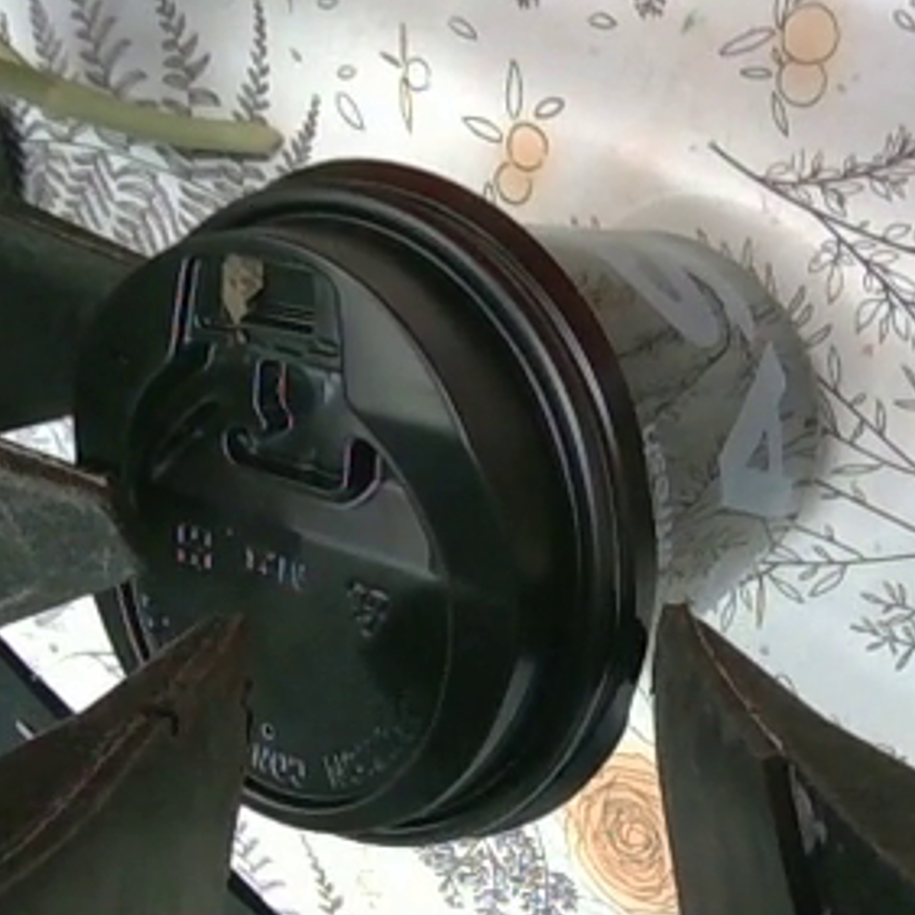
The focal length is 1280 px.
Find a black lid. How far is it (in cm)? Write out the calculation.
Location: (355, 410)
Opposite edges: (318, 166), (418, 840)
Span in pixels = √((418 - 318)² + (840 - 166)²) = 681 px
Actual span ≈ 8.4 cm
Depth = focal length · actual span / span in pixels = 1280 · 8.4 / 681 = 15.8 cm
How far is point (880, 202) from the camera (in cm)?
21.0
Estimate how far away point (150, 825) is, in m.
0.101
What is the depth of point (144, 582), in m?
0.173
